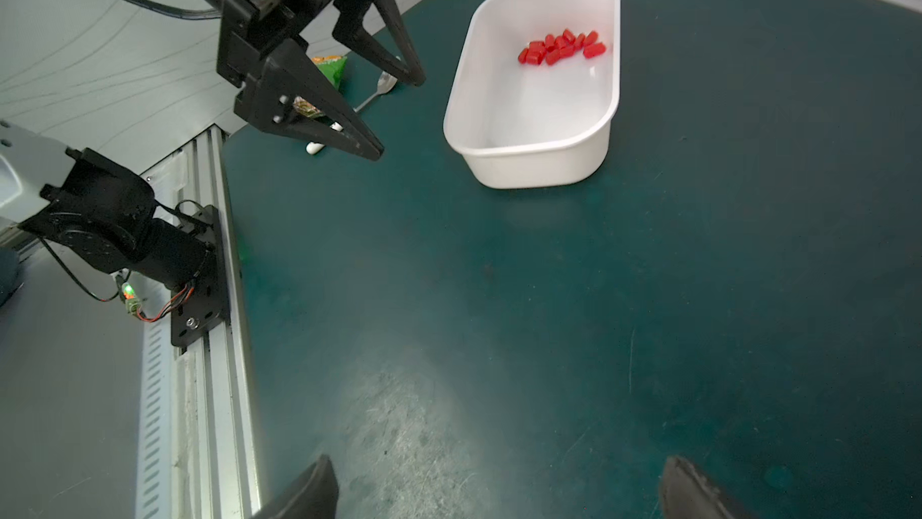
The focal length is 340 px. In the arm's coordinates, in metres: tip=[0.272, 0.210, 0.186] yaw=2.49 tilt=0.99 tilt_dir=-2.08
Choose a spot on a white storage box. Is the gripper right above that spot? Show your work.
White storage box: at (534, 113)
Going straight down, the gripper lands at: (547, 491)
Error right in the image ≈ 0.014 m (measured parallel to the ground, though from here the point appears left of the landing spot)
Error up in the image ≈ 0.377 m
Image right, in the arm's axes = (cos(yaw), sin(yaw)) = (cos(2.49), sin(2.49)) = (-0.795, 0.606)
Image up, in the arm's axes = (-sin(yaw), cos(yaw)) = (-0.606, -0.795)
Move = error right * image right + error up * image up = 0.014 * (-0.795, 0.606) + 0.377 * (-0.606, -0.795) = (-0.240, -0.291) m
Target = tip + move = (0.272, 0.210) + (-0.240, -0.291) = (0.032, -0.081) m
Distance to move = sqrt((-0.240)^2 + (-0.291)^2) = 0.377 m
Lined up (within 0.02 m)? 0.377 >= 0.02, so no
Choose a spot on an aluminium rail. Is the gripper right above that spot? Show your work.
Aluminium rail: at (210, 412)
Going straight down, the gripper lands at: (547, 491)
Error right in the image ≈ -0.345 m
Error up in the image ≈ 0.066 m
Image right, in the arm's axes = (cos(yaw), sin(yaw)) = (cos(2.49), sin(2.49)) = (-0.795, 0.606)
Image up, in the arm's axes = (-sin(yaw), cos(yaw)) = (-0.606, -0.795)
Move = error right * image right + error up * image up = -0.345 * (-0.795, 0.606) + 0.066 * (-0.606, -0.795) = (0.234, -0.262) m
Target = tip + move = (0.272, 0.210) + (0.234, -0.262) = (0.506, -0.052) m
Distance to move = sqrt(0.234^2 + (-0.262)^2) = 0.351 m
Lined up (within 0.02 m)? 0.351 >= 0.02, so no
